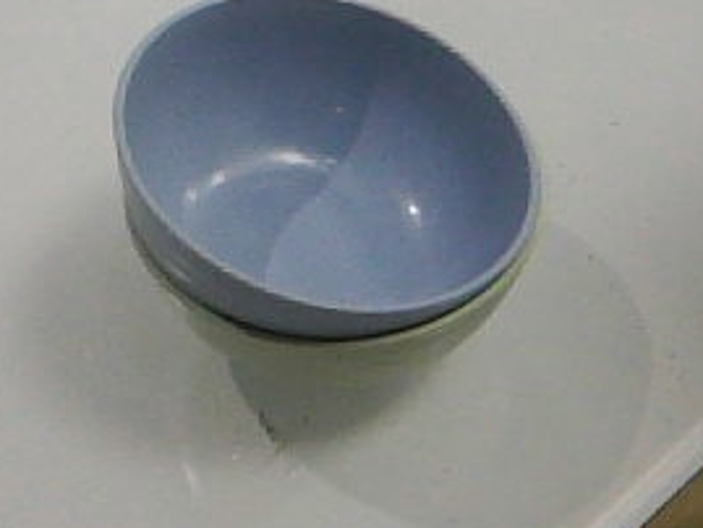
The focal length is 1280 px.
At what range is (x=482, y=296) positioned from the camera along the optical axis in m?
0.381

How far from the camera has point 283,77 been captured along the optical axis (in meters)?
0.456

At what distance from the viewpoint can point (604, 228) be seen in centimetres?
46.7

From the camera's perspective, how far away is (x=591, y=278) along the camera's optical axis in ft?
1.486

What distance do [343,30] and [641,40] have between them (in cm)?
14.2

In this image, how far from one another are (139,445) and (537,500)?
5.01 inches

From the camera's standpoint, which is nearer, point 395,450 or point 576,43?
point 395,450

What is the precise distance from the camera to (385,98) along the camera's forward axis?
45.7cm

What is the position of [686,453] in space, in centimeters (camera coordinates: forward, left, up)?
(41.0, -10.5, -6.0)

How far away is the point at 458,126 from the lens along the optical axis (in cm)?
44.0

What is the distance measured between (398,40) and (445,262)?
0.081 m

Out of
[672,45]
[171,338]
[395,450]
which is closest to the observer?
[395,450]

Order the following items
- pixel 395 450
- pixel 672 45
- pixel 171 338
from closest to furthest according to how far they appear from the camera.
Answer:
1. pixel 395 450
2. pixel 171 338
3. pixel 672 45

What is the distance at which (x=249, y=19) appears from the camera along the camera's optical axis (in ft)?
1.444

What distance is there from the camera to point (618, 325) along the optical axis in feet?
1.443

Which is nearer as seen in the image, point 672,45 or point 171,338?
point 171,338

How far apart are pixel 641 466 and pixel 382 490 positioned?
82 mm

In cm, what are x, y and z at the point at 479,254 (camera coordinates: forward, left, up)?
(40.9, -4.0, 0.3)

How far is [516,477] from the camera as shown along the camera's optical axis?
40.3cm

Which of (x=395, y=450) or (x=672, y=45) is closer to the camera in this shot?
(x=395, y=450)

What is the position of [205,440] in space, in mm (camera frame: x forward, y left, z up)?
(411, 47, -57)

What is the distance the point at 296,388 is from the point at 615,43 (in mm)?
207

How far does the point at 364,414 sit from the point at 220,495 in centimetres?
5.5
